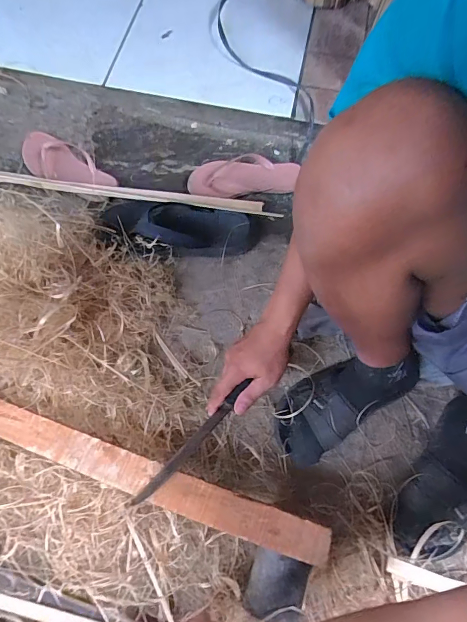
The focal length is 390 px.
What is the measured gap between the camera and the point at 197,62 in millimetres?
965

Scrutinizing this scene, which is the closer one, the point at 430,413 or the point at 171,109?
the point at 430,413

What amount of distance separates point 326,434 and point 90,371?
384 mm

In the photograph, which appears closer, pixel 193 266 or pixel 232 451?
pixel 232 451

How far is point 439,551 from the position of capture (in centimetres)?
54.8

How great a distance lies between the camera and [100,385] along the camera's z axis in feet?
2.03

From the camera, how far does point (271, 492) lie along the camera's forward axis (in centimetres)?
59.3

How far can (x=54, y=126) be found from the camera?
83.3cm

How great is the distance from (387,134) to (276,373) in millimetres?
358

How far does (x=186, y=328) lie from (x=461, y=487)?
480 millimetres

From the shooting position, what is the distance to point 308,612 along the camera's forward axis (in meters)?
0.52

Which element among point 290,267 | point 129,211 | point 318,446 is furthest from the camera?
point 129,211

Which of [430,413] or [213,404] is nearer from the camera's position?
[213,404]

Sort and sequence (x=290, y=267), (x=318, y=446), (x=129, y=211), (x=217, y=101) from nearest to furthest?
(x=290, y=267) < (x=318, y=446) < (x=129, y=211) < (x=217, y=101)

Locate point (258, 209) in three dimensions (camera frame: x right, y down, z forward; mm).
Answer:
(48, -192, 730)

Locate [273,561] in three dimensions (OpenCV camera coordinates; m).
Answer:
(0.052, 0.331, 0.509)

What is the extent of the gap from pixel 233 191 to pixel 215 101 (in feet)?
0.71

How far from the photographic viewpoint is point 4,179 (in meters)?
0.77

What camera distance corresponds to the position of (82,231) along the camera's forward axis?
2.249 ft

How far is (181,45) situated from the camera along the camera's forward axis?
0.92 m

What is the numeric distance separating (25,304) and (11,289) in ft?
0.11

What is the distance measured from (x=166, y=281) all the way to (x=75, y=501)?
0.38m

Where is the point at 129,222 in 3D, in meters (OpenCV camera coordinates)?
(-0.191, -0.163, 0.711)
